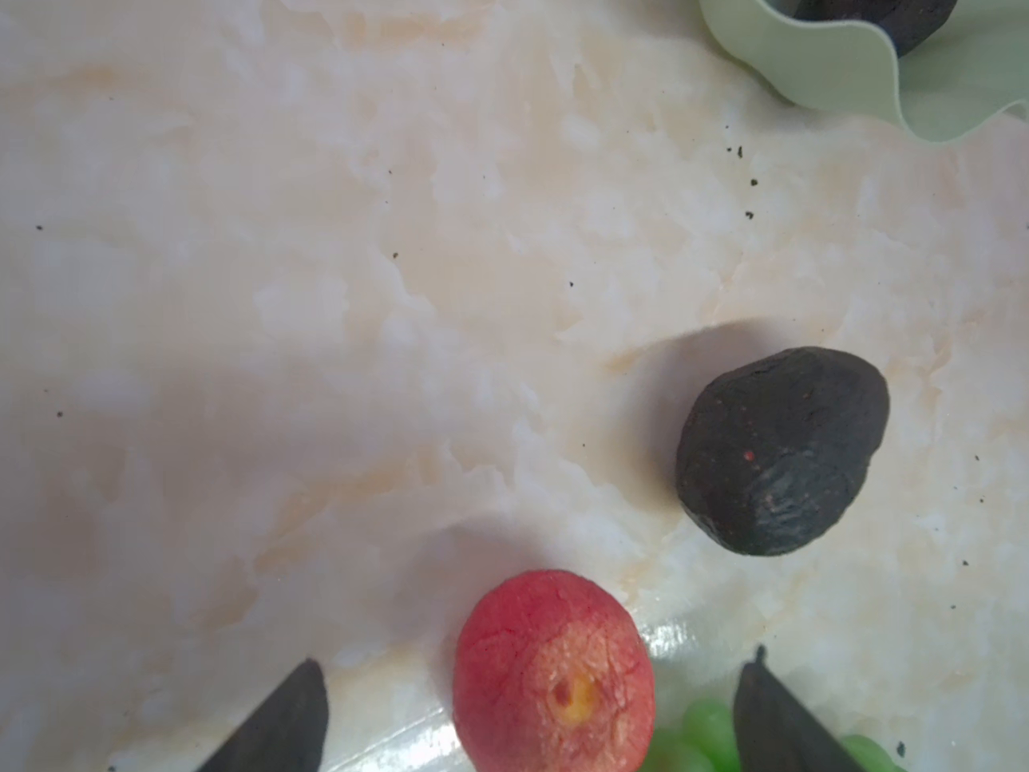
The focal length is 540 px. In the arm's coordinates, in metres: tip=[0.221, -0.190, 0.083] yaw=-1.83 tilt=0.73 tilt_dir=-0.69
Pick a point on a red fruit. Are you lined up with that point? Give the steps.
Red fruit: pixel (554, 669)
Going straight down, the gripper lands at: (433, 611)
Offset right in the picture ≈ 0.019 m
Offset up in the picture ≈ -0.005 m
Picture right, in the arm's axes = (cos(yaw), sin(yaw)) = (cos(-1.83), sin(-1.83)) = (-0.256, -0.967)
Picture up, in the arm's axes = (-sin(yaw), cos(yaw)) = (0.967, -0.256)
Move = offset right * picture right + offset up * picture up = 0.019 * (-0.256, -0.967) + (-0.005) * (0.967, -0.256) = (-0.010, -0.017) m
New position = tip + move = (0.221, -0.190) + (-0.010, -0.017) = (0.211, -0.207) m
Distance to move = sqrt((-0.010)^2 + (-0.017)^2) = 0.01972 m
Lined up (within 0.02 m)? 0.01972 < 0.02, so yes
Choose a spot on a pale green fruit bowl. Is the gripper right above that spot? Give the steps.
Pale green fruit bowl: pixel (995, 60)
Going straight down, the gripper lands at: (433, 611)
Offset right in the picture ≈ 0.230 m
Offset up in the picture ≈ 0.208 m
Picture right, in the arm's axes = (cos(yaw), sin(yaw)) = (cos(-1.83), sin(-1.83)) = (-0.256, -0.967)
Picture up, in the arm's axes = (-sin(yaw), cos(yaw)) = (0.967, -0.256)
Move = offset right * picture right + offset up * picture up = 0.230 * (-0.256, -0.967) + 0.208 * (0.967, -0.256) = (0.142, -0.276) m
New position = tip + move = (0.221, -0.190) + (0.142, -0.276) = (0.363, -0.466) m
Distance to move = sqrt(0.142^2 + (-0.276)^2) = 0.310 m
Lined up (within 0.02 m)? 0.310 >= 0.02, so no
